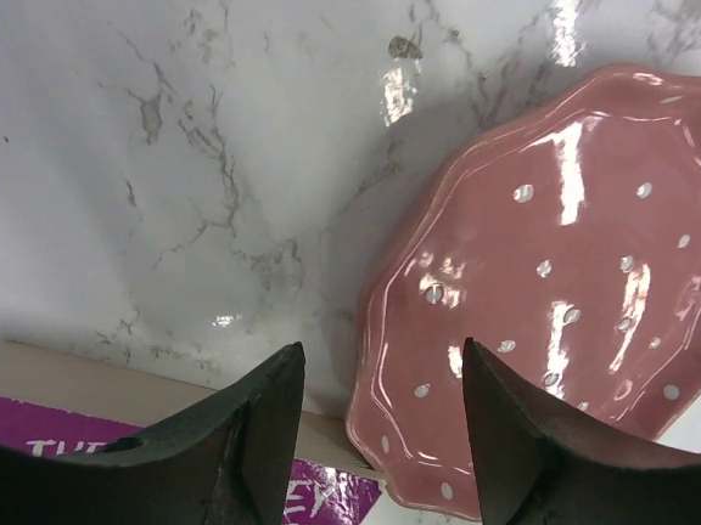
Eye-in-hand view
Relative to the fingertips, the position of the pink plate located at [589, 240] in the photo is higher.
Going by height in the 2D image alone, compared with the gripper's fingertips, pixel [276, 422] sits lower.
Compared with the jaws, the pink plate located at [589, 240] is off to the right.
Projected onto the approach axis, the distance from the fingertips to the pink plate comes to 5 cm.
